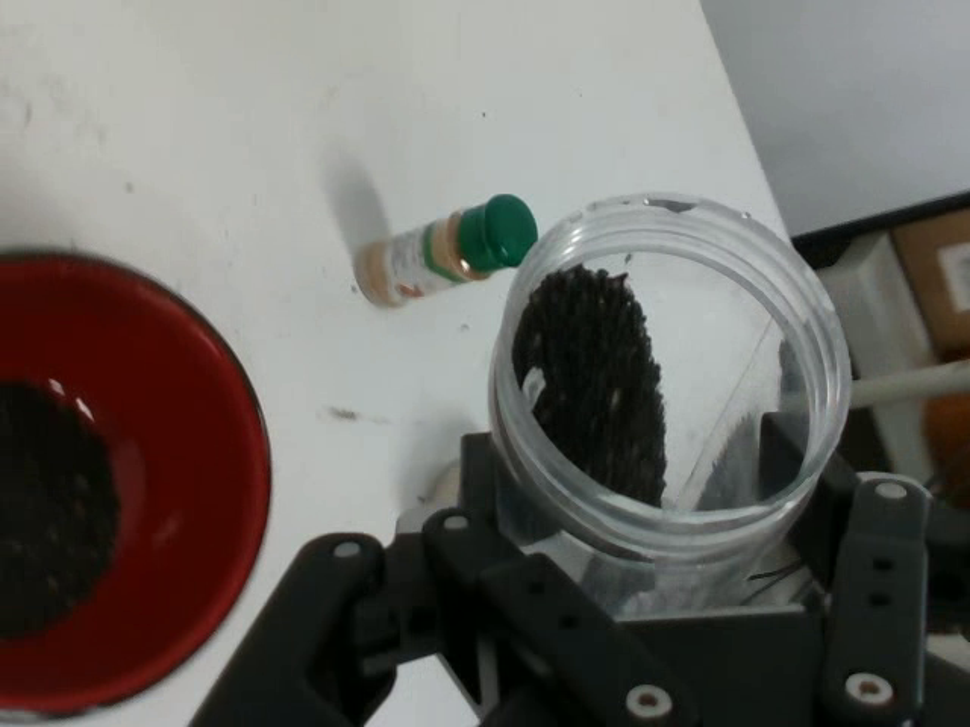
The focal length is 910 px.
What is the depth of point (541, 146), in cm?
64.0
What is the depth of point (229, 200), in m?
0.447
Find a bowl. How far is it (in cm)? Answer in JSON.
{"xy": [214, 456], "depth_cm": 37.0}
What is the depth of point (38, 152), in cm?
38.4
